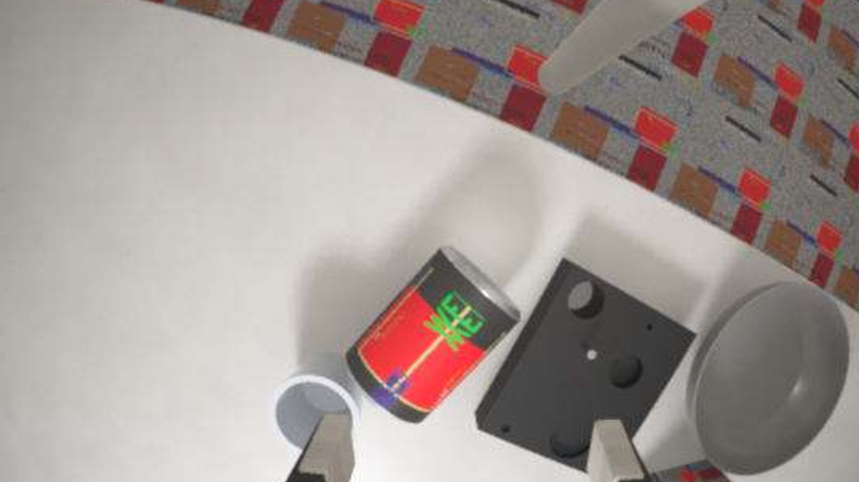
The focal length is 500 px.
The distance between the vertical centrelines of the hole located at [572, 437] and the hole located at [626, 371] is 6.8 centimetres.
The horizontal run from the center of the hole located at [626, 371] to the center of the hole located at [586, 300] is 6.8 centimetres.
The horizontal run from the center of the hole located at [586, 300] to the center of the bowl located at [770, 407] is 19.8 centimetres.
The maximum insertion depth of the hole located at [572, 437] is 0.7 centimetres.
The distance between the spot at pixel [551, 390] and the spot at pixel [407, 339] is 12.4 centimetres.
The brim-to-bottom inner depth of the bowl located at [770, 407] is 4.0 centimetres.
